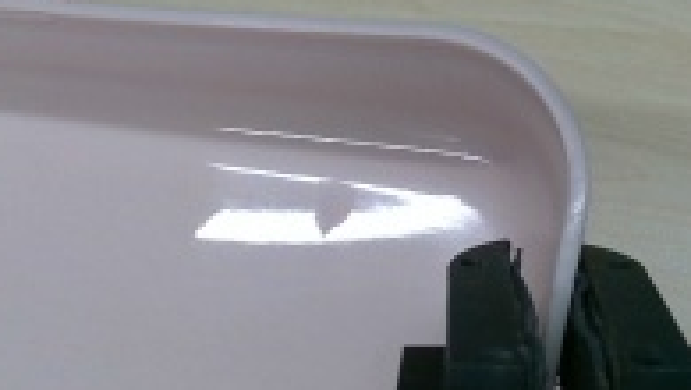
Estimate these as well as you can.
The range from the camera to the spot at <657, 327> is 8 cm.
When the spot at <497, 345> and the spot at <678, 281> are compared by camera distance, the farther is the spot at <678, 281>.
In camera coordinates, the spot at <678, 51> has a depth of 23 cm.
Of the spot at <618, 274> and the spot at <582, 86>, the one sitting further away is the spot at <582, 86>.
